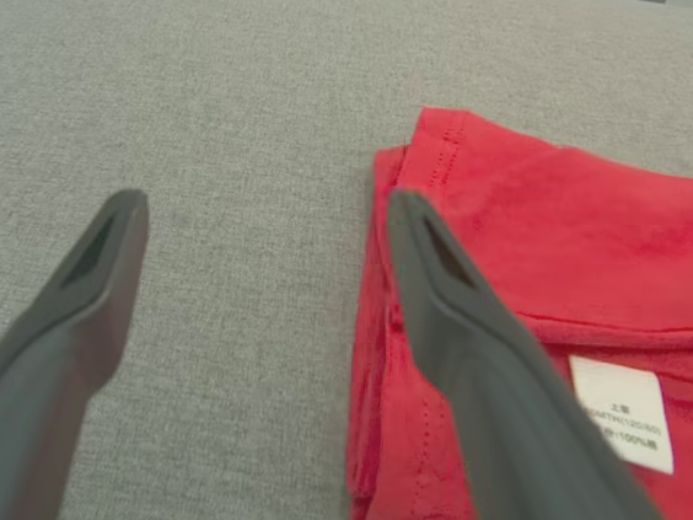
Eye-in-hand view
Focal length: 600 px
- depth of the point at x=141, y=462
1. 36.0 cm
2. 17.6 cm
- 2. 17.6 cm
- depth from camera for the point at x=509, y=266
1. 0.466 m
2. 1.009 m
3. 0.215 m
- 3. 0.215 m
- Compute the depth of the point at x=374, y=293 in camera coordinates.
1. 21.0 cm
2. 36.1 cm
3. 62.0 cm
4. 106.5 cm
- 1. 21.0 cm
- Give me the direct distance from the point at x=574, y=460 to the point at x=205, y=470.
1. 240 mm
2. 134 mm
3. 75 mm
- 2. 134 mm
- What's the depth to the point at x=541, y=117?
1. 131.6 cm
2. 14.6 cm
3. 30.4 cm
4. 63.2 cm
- 3. 30.4 cm
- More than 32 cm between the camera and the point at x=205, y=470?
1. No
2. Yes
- 1. No
